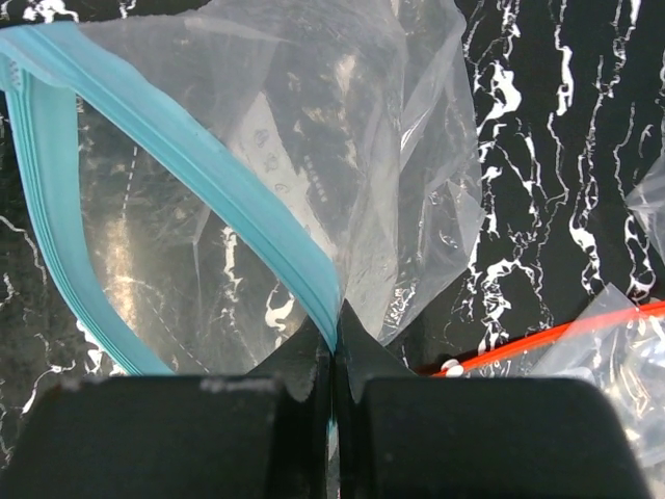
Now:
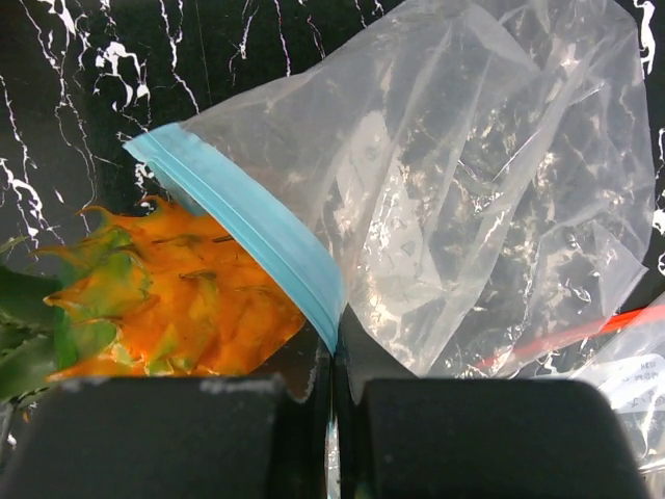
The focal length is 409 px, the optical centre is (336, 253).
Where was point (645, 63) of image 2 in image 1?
[566, 98]
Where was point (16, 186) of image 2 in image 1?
out of view
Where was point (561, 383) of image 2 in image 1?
on the gripper
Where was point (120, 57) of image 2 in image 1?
[56, 13]
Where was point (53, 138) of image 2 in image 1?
out of view
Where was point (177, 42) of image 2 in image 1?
[128, 9]
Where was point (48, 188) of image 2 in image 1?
out of view
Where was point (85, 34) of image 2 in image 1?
out of view
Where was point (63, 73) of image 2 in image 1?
out of view
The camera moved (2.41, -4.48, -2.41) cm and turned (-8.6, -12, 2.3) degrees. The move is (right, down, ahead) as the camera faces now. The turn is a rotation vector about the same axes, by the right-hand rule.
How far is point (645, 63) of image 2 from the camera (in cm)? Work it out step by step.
Match in image 1: (566, 98)
Lens distortion: small
Corrected for the turn = (566, 98) rotated by (8.6, 12, -2.3) degrees = (713, -25)
Disparity in y = -25 - 63 = -88 px
Pixels from centre = -25 - 253 = -278 px
Depth = (focal length × move down - pixels from centre × move ahead) / disparity = (409 × (-4.48) - (-278) × (-2.41)) / (-88) = (-1832.32 - 669.98) / (-88) = -2502.3 / (-88) = 28.4 cm
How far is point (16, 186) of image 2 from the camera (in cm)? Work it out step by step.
Match in image 1: out of view, so can't triangulate
Depth ≈ 31.3 cm
